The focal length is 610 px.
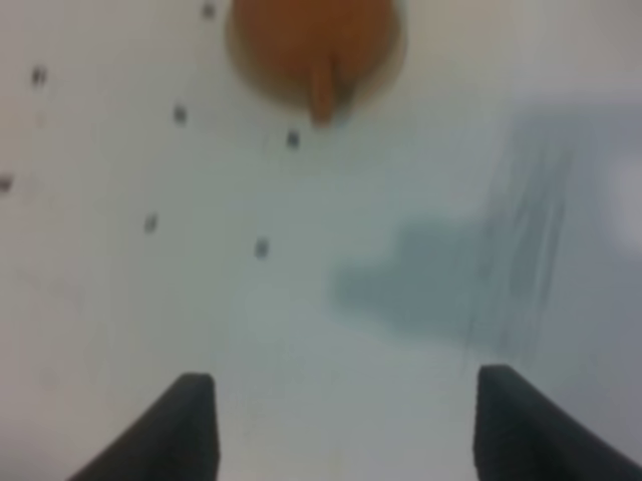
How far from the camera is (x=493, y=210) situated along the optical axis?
1.178 feet

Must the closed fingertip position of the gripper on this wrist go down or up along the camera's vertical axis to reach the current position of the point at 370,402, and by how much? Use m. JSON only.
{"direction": "down", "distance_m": 0.058}

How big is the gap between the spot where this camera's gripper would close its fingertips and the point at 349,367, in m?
0.222

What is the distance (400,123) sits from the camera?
1.210 feet

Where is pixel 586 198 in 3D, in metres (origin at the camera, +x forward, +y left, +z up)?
(0.362, -0.155, 0.025)

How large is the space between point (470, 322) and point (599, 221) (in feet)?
0.320

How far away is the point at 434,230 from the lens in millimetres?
356

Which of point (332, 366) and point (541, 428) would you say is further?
point (332, 366)

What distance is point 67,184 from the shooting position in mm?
354

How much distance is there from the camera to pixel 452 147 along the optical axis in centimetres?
36.7

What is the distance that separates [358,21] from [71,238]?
200mm

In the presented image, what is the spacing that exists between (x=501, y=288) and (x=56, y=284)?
250mm

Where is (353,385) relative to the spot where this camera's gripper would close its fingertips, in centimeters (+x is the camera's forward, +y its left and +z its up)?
(21.6, -1.4, -4.9)

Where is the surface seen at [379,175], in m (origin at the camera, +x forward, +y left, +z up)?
(0.362, -0.034, 0.039)

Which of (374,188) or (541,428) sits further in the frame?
(374,188)

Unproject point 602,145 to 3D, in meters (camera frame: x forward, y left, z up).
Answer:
(0.370, -0.167, 0.058)

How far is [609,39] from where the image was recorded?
385 mm

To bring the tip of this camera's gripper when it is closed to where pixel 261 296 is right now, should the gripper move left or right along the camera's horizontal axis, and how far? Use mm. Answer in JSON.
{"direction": "left", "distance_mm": 37}

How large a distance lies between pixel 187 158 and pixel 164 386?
0.130 meters

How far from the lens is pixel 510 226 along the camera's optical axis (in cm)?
35.7

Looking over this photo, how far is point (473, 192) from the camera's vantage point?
1.185ft

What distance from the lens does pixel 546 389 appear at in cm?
33.8

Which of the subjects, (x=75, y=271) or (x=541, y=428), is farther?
(x=75, y=271)

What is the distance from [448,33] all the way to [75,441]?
0.319 metres

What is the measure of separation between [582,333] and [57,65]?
1.124 feet
